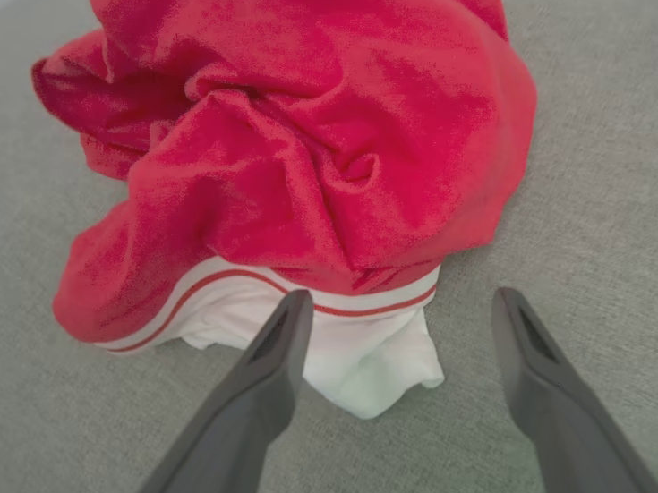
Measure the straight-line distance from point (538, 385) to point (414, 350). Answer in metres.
approximately 0.088 m

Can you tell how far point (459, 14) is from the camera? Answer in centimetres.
approximately 14.5 cm

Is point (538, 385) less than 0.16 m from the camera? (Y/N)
Y

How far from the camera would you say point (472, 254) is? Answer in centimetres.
approximately 18.2 cm

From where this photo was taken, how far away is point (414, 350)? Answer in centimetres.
approximately 16.2 cm

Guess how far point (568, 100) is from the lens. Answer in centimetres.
approximately 21.3 cm

